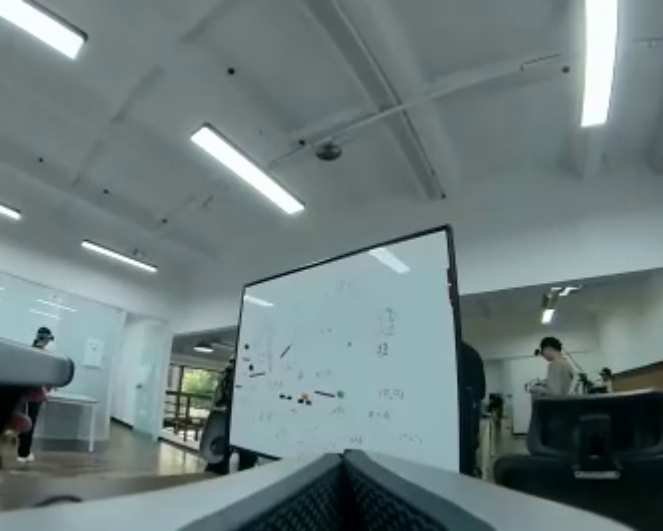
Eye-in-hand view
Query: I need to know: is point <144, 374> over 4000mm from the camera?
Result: yes
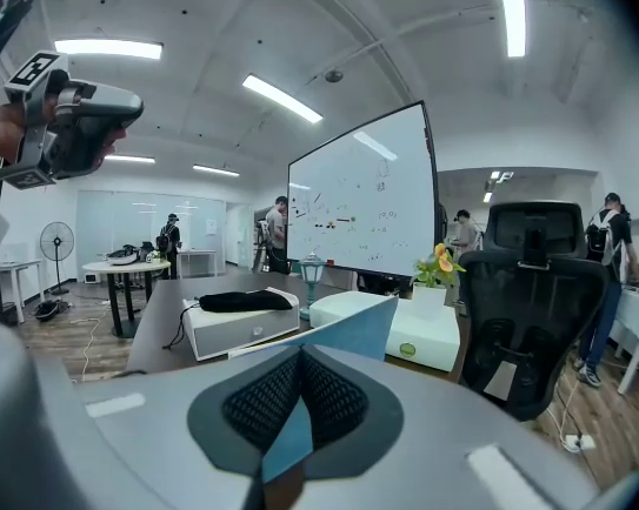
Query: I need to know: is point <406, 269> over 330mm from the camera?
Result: yes
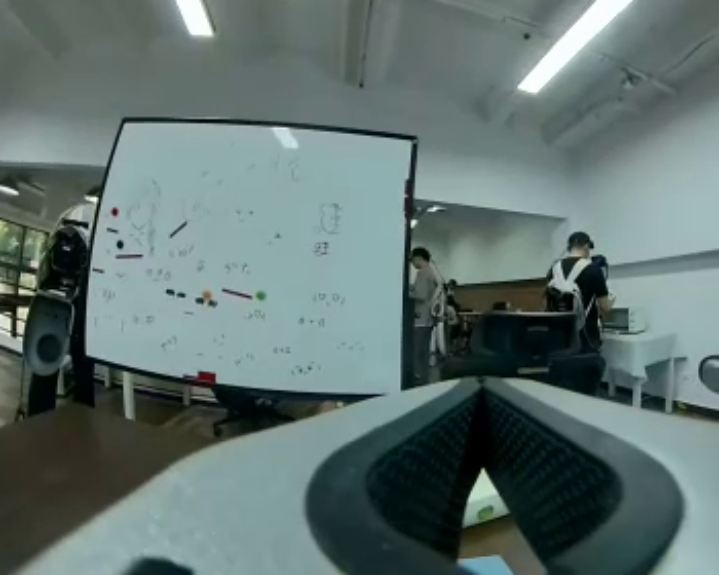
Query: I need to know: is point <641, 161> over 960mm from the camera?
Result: yes
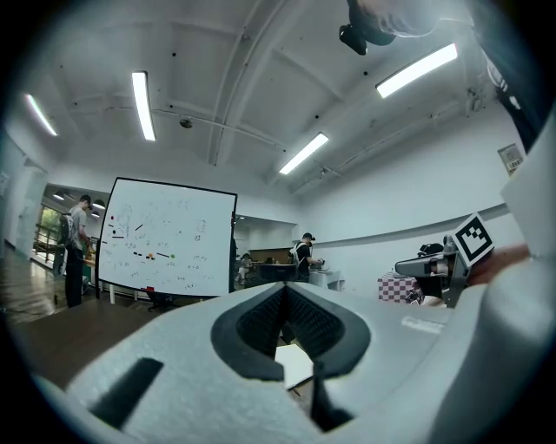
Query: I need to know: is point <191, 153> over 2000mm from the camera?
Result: yes
